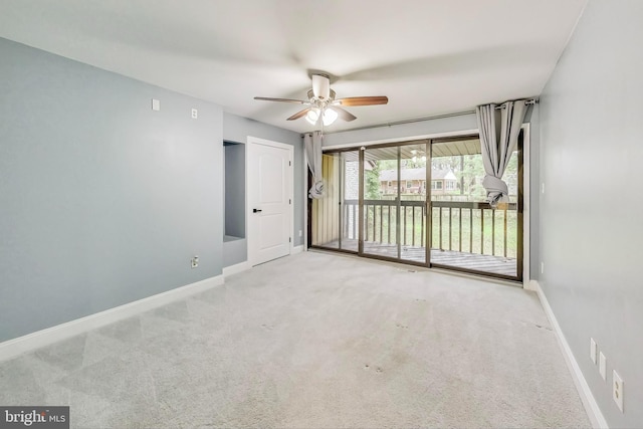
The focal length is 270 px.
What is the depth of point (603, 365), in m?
1.333
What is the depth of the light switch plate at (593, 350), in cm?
146.9
